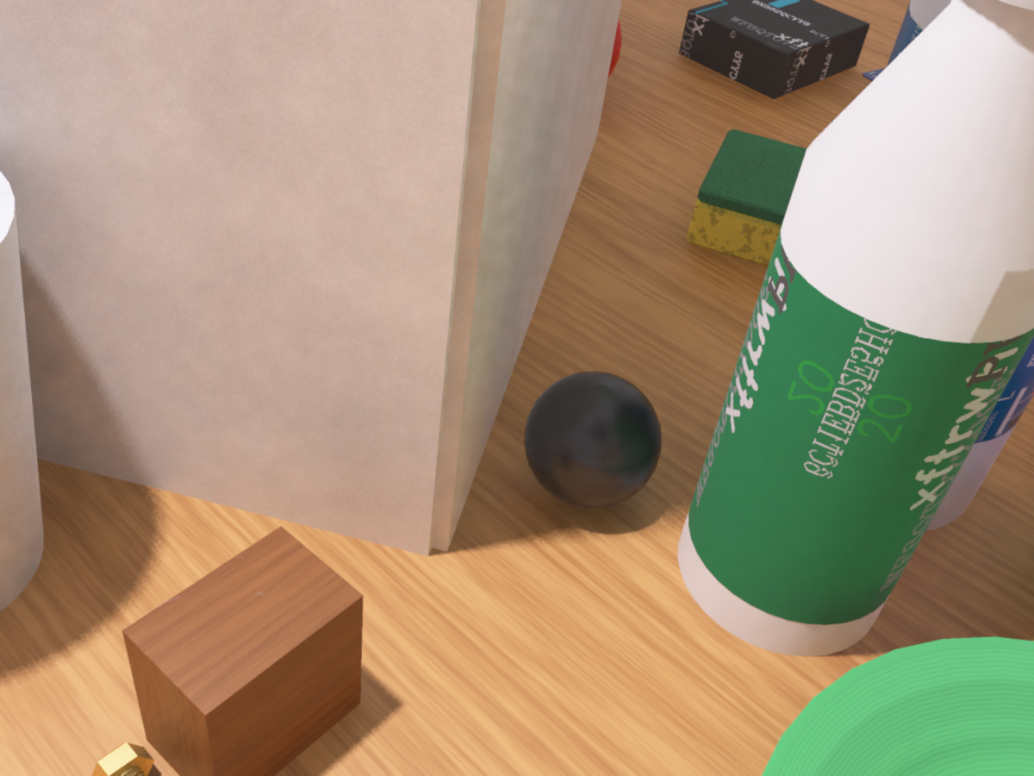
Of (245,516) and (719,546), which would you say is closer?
(719,546)

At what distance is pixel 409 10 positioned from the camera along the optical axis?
205 mm

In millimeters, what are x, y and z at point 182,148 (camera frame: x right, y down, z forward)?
(-76, -55, 237)

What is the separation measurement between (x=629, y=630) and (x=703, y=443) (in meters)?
0.09

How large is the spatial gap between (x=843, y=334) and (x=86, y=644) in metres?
0.21

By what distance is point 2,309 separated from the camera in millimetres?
227

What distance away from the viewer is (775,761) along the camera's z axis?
245mm

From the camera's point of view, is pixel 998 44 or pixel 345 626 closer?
pixel 998 44

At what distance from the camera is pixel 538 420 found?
312mm

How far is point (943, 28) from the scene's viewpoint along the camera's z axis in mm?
207

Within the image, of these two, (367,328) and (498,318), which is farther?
(498,318)

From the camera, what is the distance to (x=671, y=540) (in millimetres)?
324

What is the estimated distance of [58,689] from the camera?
10.32 inches

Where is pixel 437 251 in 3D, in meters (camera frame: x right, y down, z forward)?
(-0.018, -0.032, 0.239)

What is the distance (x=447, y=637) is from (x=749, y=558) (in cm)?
8.6

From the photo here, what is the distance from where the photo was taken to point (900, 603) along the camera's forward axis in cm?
31.5

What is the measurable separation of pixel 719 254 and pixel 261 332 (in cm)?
24.7

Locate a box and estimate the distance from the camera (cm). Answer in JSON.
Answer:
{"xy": [773, 42], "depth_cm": 57.6}
